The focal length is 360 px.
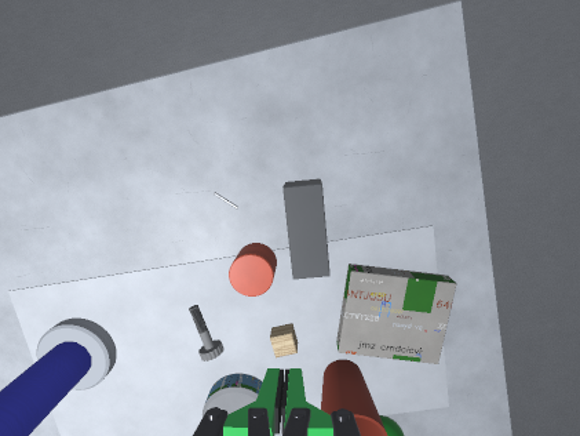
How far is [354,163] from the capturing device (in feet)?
1.31

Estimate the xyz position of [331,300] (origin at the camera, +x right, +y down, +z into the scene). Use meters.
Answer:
(0.051, 0.100, 0.429)

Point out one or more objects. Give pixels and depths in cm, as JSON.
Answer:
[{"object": "bolt", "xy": [210, 344], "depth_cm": 42.7}, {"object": "block", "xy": [306, 228], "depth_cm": 36.0}, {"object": "cylinder", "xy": [252, 269], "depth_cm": 37.6}, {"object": "cup", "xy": [356, 399], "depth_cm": 36.3}, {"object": "box", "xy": [394, 313], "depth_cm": 40.1}]

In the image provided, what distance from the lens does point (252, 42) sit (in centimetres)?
106.4

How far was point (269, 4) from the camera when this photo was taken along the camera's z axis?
104.2cm

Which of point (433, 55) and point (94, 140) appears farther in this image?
point (94, 140)

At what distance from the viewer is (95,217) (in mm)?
424

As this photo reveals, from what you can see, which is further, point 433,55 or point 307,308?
point 307,308

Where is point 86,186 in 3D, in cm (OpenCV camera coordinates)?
(-23.5, -3.5, 41.7)

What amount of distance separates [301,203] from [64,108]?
285mm

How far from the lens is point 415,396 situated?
0.45 metres

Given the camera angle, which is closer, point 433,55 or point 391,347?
point 433,55

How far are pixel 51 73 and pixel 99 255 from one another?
96.7 centimetres

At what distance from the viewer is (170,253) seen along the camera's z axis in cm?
42.9

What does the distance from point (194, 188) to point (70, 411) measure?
0.35 meters

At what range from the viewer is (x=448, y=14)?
364mm

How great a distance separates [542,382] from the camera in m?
1.24

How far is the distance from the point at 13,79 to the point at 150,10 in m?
0.48
